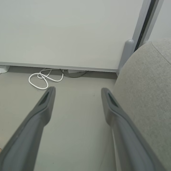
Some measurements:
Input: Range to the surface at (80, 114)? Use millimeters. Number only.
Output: 496
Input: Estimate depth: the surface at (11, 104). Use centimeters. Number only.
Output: 50.5
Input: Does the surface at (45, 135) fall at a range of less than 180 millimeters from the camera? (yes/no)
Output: no
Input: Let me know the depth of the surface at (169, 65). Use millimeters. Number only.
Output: 179
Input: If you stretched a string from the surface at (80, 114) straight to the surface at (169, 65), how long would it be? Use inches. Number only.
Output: 15.1
